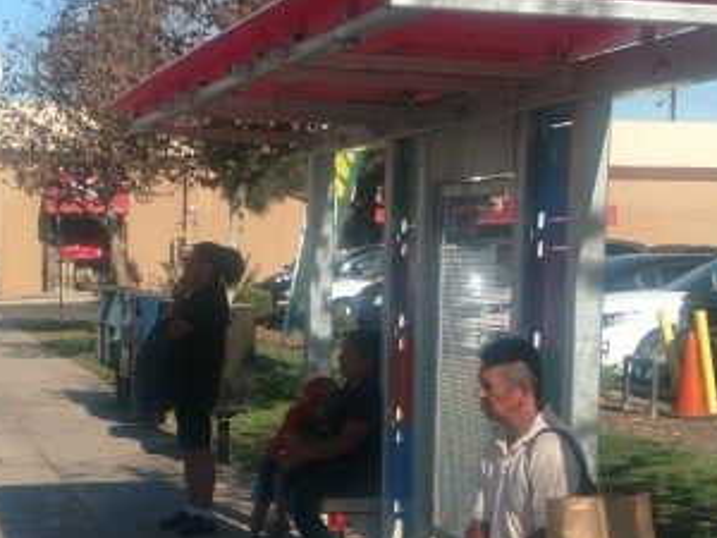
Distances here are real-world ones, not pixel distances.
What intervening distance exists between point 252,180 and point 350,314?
2.24m

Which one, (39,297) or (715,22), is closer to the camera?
(715,22)

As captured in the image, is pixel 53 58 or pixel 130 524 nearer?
pixel 130 524

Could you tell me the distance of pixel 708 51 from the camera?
17.7 feet

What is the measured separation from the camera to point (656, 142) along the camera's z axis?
5292 cm

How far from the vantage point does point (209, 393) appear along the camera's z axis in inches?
404

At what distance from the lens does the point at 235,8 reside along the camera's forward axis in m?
19.4

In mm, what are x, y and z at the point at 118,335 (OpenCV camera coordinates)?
(-2338, 650, 17737)

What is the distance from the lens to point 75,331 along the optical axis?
3250cm

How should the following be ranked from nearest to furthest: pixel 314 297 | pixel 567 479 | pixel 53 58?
pixel 567 479
pixel 314 297
pixel 53 58

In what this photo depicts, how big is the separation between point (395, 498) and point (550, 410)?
7.67 feet

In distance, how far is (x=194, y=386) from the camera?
10250mm

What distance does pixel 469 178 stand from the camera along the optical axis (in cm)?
744

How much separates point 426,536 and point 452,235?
1.32 metres

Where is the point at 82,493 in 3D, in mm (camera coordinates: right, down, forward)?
(-1856, 1508, 12186)

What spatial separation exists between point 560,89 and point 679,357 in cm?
1038

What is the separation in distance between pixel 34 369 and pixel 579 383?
1787 cm

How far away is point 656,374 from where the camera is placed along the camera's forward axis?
16.0 m

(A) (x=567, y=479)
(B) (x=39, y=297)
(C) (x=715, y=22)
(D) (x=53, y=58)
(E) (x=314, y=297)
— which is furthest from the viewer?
(B) (x=39, y=297)

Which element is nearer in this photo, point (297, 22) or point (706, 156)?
point (297, 22)

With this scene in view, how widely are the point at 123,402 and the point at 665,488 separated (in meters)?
7.42

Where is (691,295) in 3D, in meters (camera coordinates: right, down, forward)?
(3.44, 0.28, 19.04)

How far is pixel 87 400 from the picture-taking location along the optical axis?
19.1 metres
